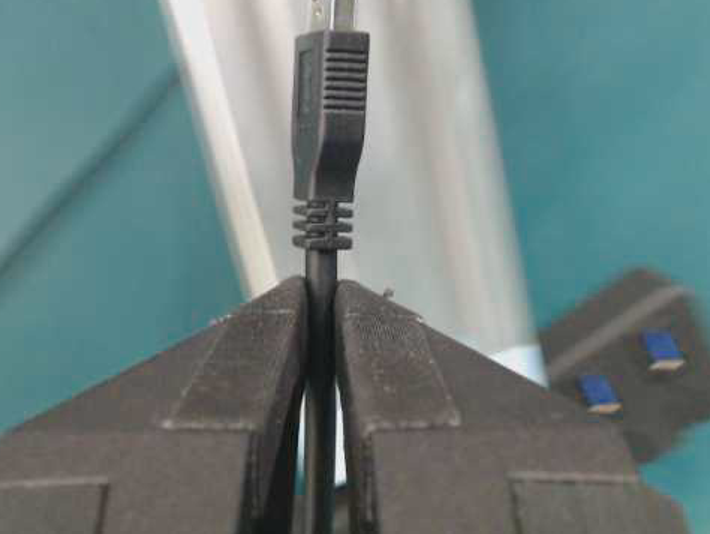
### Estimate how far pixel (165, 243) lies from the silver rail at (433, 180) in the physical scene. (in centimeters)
Approx. 7.0 centimeters

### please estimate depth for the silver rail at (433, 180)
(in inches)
Approx. 9.8 inches

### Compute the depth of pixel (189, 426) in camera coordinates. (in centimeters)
Approx. 8.7 centimeters

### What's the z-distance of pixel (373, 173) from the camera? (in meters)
Approx. 0.241 meters

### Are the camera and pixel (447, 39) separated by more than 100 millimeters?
Yes

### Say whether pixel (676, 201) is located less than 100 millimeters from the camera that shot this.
No

